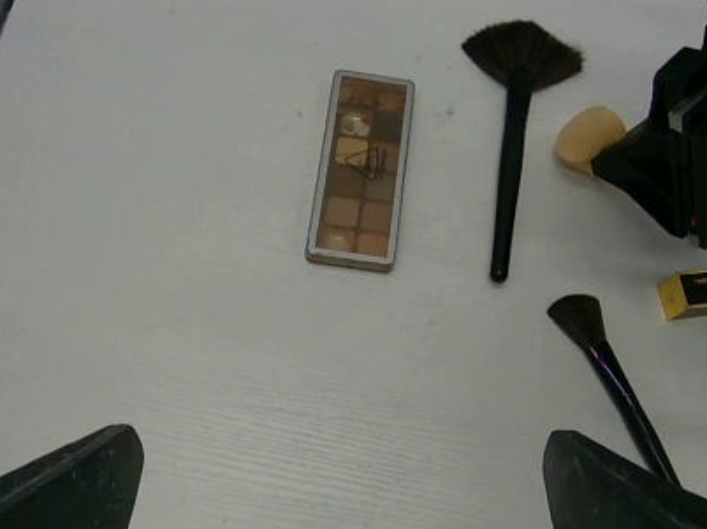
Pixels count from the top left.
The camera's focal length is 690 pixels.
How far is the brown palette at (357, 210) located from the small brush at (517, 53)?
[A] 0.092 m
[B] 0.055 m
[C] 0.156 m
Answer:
C
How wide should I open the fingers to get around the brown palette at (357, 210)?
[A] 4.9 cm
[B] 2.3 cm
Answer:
A
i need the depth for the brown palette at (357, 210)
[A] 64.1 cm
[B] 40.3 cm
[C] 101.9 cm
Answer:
B
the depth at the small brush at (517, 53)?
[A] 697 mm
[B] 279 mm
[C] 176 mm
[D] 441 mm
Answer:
D
